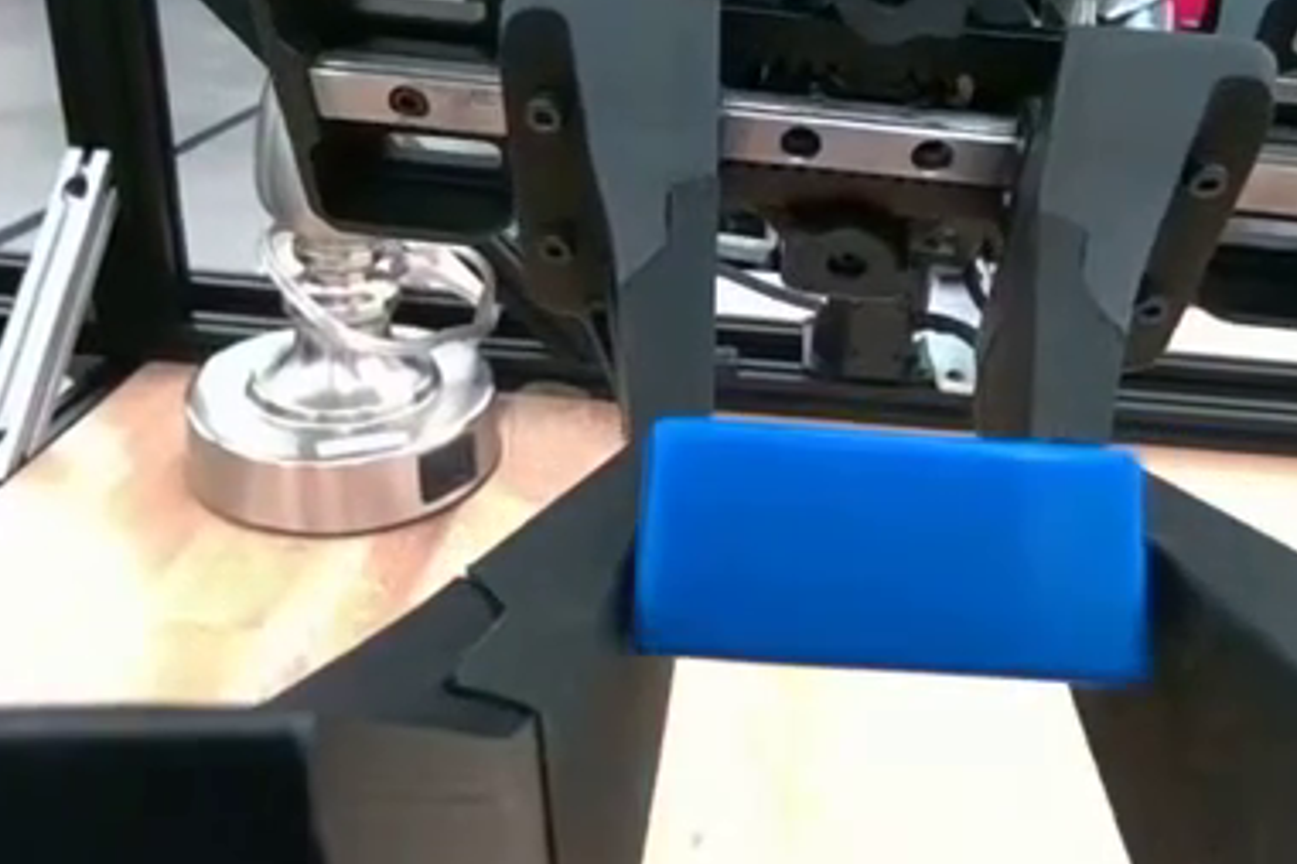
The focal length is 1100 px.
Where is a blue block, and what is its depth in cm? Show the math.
Pixel: (848, 548)
Edge pixels: (888, 666), (905, 435)
Size in the image = sqrt((905 - 888)^2 + (666 - 435)^2) = 232 px
Real size ≈ 1.6 cm
Distance from the camera = focal length * real size / size in the image = 1100 * 1.6 / 232 = 7.6 cm
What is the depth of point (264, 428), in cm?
42.2
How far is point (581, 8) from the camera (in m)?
0.142
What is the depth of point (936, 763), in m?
0.338
